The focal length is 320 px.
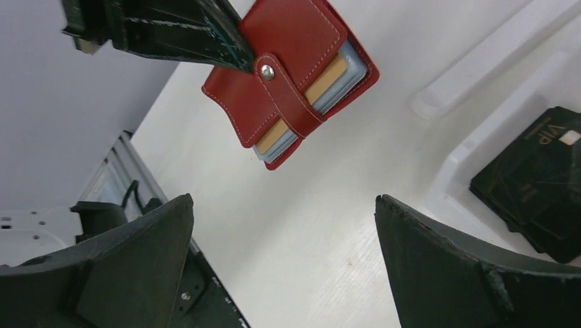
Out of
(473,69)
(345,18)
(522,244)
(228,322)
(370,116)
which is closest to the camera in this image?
(522,244)

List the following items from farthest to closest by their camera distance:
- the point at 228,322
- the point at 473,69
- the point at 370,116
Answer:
1. the point at 228,322
2. the point at 370,116
3. the point at 473,69

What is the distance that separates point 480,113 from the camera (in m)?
0.308

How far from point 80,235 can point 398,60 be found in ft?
1.359

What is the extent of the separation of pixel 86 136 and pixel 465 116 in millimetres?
659

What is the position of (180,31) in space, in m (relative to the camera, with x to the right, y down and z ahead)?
(-0.067, -0.081, 0.192)

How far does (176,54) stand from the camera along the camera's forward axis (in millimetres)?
201

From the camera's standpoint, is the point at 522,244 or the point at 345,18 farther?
the point at 345,18

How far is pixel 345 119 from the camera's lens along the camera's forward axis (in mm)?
387

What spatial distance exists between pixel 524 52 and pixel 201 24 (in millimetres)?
292

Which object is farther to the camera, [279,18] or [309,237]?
[309,237]

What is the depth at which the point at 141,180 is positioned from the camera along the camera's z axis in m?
0.576

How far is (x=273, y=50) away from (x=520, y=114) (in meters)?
0.186

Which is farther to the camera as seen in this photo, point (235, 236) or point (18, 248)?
point (235, 236)

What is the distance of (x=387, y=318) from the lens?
0.998 feet

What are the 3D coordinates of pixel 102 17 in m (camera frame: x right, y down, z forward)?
(-0.106, -0.083, 0.178)

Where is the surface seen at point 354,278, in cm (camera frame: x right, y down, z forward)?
(6.7, 11.9, 33.1)

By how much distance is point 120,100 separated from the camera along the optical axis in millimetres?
630

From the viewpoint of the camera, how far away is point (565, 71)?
8.84 inches

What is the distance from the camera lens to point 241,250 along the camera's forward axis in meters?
0.418

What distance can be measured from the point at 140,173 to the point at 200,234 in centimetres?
20.7

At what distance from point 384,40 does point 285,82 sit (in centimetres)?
25.0

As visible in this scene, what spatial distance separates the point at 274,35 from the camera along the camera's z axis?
7.35 inches
